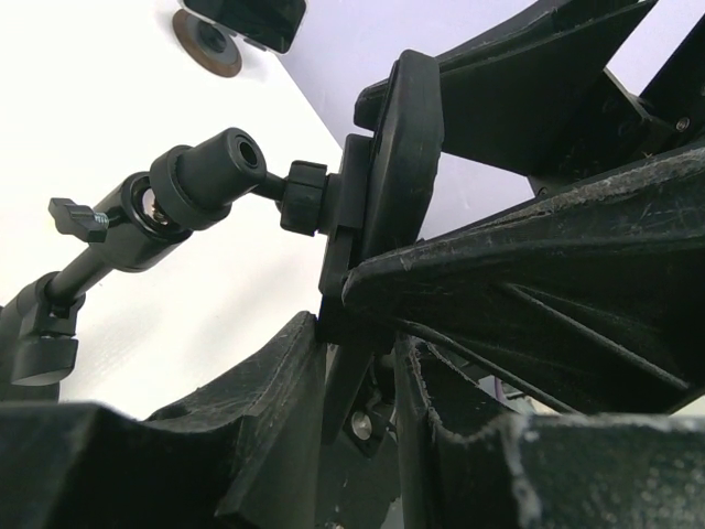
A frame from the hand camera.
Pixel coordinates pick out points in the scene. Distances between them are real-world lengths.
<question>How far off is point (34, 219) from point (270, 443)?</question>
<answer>It's about 35.8 cm.</answer>
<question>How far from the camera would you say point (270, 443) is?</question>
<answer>7.4 cm or so.</answer>
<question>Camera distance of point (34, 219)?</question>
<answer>Close to 35.4 cm.</answer>
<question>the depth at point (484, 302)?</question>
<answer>10.7 cm or so.</answer>
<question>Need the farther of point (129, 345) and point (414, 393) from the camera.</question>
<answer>Point (129, 345) is deeper.</answer>
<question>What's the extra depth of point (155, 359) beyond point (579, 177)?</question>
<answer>It's 20.8 cm deeper.</answer>
